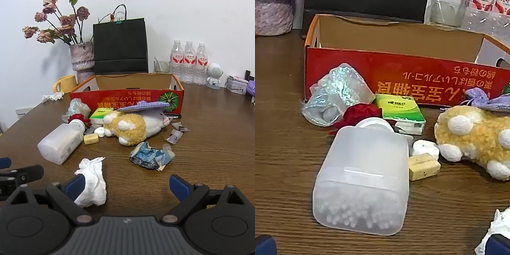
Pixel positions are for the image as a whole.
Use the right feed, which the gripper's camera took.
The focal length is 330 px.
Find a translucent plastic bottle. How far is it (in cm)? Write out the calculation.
Location: (363, 179)
Edge pixels: (320, 168), (408, 181)
Size in pixels = √((408 − 320)² + (181 − 168)²) = 89 px
Real size ≈ 6.3 cm
Depth = focal length × real size ÷ size in pixels = 330 × 6.3 ÷ 89 = 23.4 cm
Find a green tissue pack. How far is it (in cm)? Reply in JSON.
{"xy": [398, 110], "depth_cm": 36.8}
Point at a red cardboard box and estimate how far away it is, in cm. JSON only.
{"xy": [418, 79], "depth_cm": 39.9}
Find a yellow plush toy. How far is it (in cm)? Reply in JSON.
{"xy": [488, 138], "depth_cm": 29.7}
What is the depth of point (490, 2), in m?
0.699
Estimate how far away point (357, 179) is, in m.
0.221
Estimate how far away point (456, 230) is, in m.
0.252
